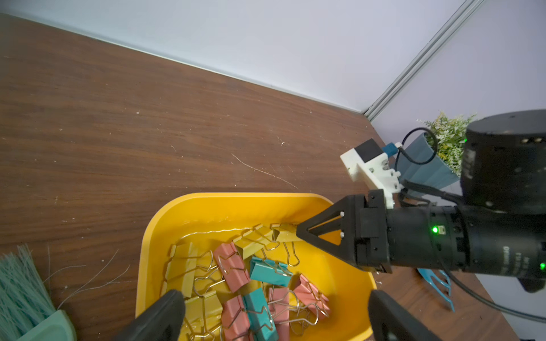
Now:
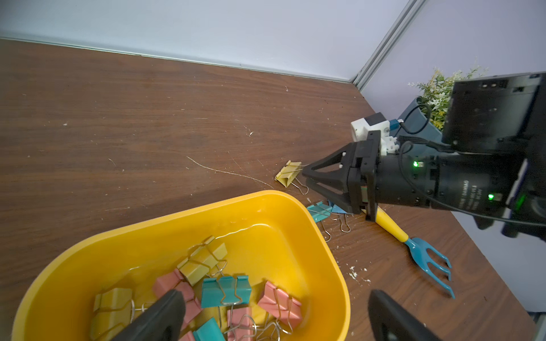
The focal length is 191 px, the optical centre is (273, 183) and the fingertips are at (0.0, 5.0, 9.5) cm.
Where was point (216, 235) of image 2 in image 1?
[264, 224]
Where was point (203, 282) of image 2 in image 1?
[252, 259]
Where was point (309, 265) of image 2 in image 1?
[337, 269]
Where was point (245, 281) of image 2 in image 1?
[285, 268]
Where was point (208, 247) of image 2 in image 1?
[258, 232]
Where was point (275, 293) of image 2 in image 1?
[308, 284]
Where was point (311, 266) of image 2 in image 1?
[339, 270]
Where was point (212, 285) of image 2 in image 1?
[260, 262]
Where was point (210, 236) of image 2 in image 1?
[259, 224]
